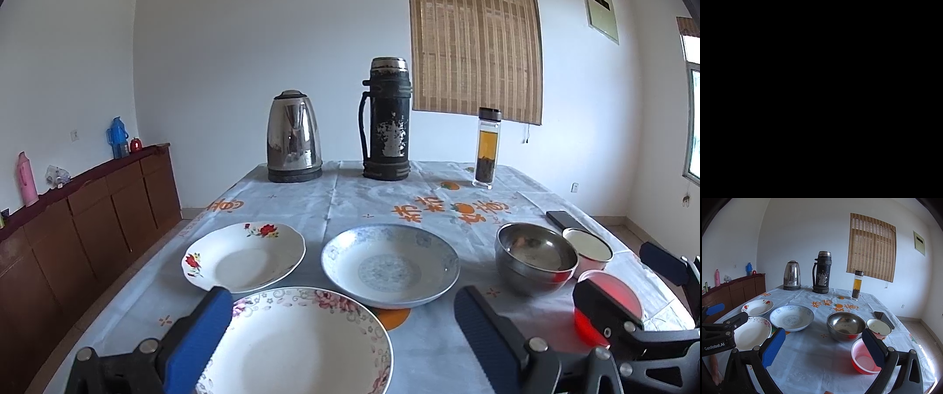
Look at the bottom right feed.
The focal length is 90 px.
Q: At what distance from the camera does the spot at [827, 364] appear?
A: ~0.195 meters.
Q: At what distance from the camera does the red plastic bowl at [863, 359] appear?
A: ~0.204 meters.
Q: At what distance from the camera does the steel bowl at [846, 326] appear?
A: ~0.300 meters.
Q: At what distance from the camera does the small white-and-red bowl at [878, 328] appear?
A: ~0.324 meters.
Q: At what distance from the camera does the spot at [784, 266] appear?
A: ~1.996 meters.
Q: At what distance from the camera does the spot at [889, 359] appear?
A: ~0.051 meters.
